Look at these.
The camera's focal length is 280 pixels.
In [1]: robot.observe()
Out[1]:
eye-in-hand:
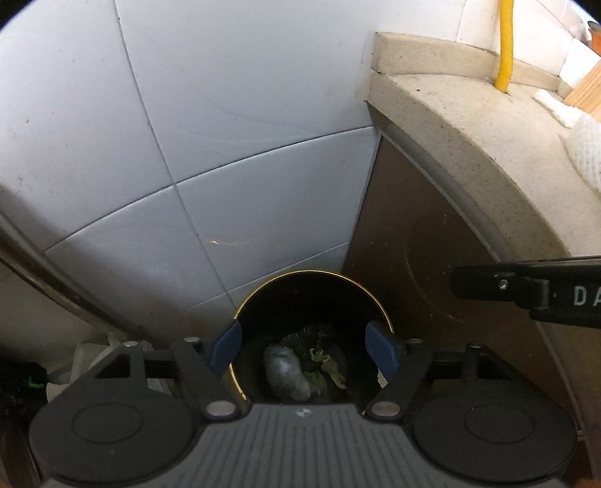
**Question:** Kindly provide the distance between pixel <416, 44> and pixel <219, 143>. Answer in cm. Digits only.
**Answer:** 20.7

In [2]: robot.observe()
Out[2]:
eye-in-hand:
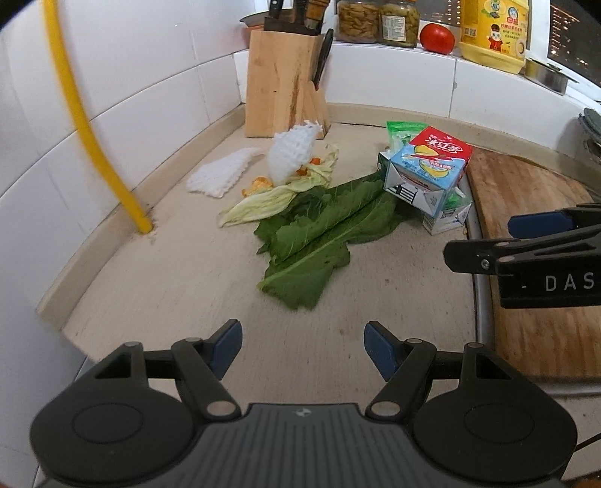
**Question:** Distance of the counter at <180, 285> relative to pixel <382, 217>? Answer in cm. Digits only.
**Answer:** 22.3

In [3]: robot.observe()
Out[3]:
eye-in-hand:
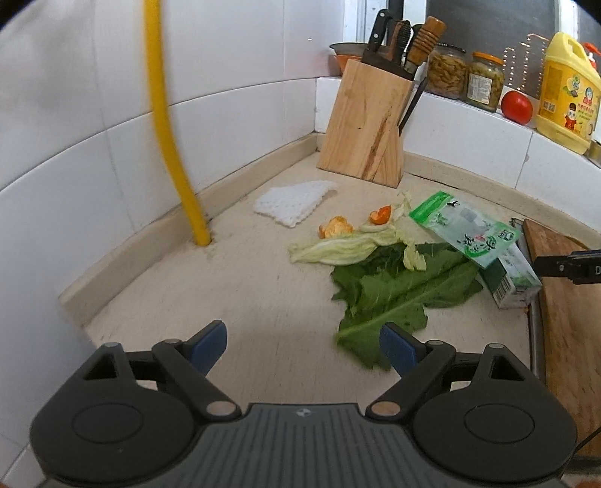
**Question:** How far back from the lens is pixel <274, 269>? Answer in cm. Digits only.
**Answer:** 29.9

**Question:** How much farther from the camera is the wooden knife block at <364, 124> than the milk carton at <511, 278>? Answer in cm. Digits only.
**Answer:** 17.4

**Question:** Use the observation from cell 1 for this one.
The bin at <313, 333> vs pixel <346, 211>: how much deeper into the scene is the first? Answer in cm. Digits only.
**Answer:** 13.5

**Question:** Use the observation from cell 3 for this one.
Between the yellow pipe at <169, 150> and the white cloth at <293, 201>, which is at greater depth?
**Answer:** white cloth

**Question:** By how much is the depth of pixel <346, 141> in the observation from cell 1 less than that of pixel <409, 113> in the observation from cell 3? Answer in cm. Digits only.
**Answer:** 10.0

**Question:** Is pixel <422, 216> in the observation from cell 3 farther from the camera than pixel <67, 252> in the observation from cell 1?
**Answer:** Yes

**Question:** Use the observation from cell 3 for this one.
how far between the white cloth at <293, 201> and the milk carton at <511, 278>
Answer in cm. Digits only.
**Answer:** 28.8

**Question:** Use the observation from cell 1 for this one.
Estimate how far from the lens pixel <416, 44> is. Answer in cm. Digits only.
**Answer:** 18.6

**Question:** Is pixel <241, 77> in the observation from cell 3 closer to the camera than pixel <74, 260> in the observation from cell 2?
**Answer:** No

